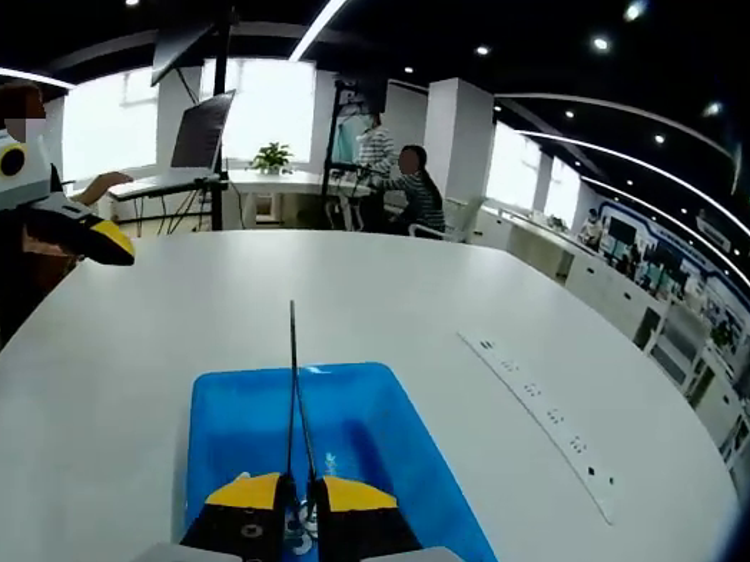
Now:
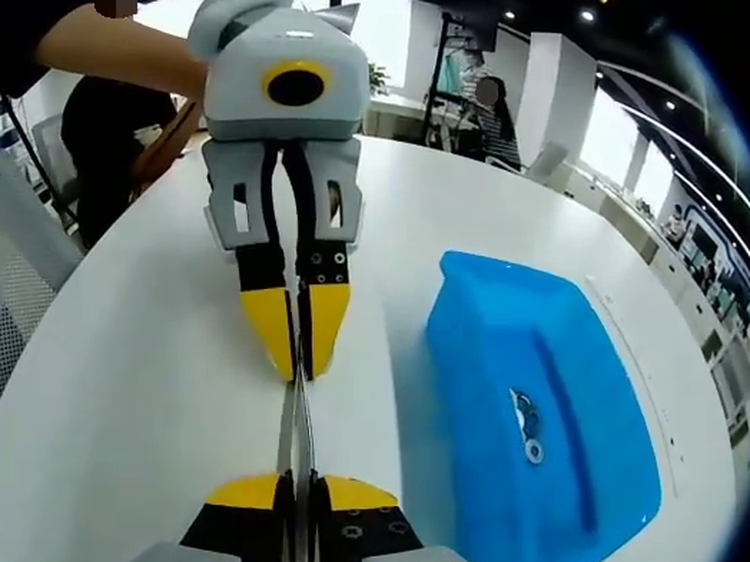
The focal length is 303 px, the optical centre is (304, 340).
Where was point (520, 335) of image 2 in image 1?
[326, 430]
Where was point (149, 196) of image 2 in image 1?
[31, 319]
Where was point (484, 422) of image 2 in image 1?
hidden
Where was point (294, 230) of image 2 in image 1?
[123, 354]
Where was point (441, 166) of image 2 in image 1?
[304, 249]
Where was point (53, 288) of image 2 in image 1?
out of view
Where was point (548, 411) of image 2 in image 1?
hidden
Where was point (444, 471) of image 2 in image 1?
out of view
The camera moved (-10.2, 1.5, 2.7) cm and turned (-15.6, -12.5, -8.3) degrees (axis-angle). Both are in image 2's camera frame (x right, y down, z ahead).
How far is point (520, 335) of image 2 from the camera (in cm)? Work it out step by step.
Match in image 1: (326, 430)
Lens distortion: too large to triangulate
Depth by eye ≈ 17.9 cm
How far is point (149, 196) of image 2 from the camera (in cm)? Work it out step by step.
Match in image 1: (31, 319)
Lens distortion: too large to triangulate
Depth by eye ≈ 31.0 cm
